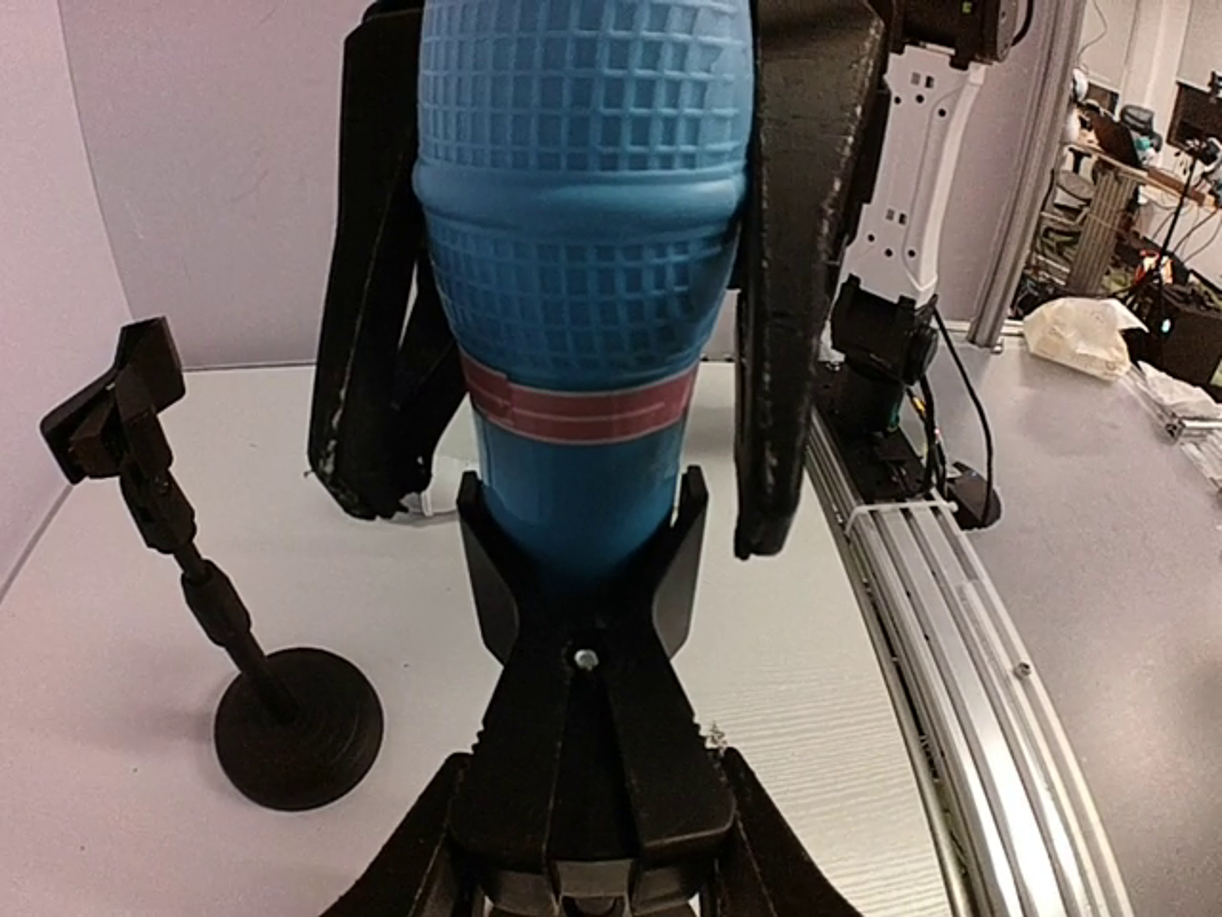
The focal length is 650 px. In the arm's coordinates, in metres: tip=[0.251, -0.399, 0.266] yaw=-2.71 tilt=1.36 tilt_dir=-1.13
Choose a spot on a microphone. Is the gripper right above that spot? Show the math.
Microphone: pixel (587, 123)
Spot straight below the gripper: (591, 783)
Gap right in the image ≈ 0.000 m
Gap up in the image ≈ 0.026 m
Image right, in the arm's axes = (cos(yaw), sin(yaw)) = (cos(-2.71), sin(-2.71)) = (-0.908, -0.418)
Image up, in the arm's axes = (-sin(yaw), cos(yaw)) = (0.418, -0.908)
Move = gap right × image right + gap up × image up = 0.000 × (-0.908, -0.418) + 0.026 × (0.418, -0.908) = (0.011, -0.024) m
Target = tip + move = (0.251, -0.399) + (0.011, -0.024) = (0.262, -0.423) m
Distance to move = √(0.011² + (-0.024)²) = 0.026 m
Lined up (within 0.02 m)? 0.026 ≥ 0.02, so no
